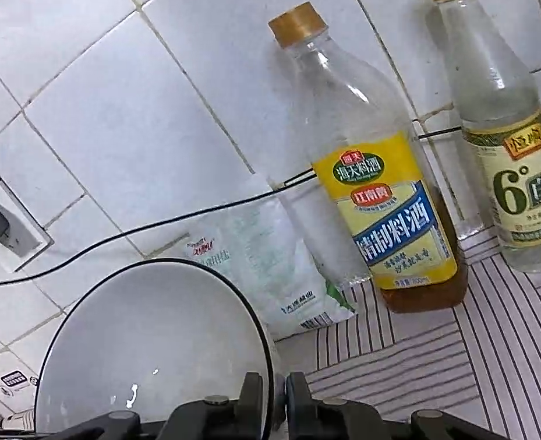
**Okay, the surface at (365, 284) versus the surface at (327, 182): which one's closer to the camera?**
the surface at (327, 182)

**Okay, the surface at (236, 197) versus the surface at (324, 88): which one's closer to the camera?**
the surface at (324, 88)

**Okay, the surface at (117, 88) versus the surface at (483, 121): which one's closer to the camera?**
the surface at (483, 121)

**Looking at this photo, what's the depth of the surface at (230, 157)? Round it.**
36 centimeters

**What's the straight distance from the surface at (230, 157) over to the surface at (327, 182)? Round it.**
10 centimeters

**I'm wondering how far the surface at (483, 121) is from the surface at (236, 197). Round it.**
21 centimeters

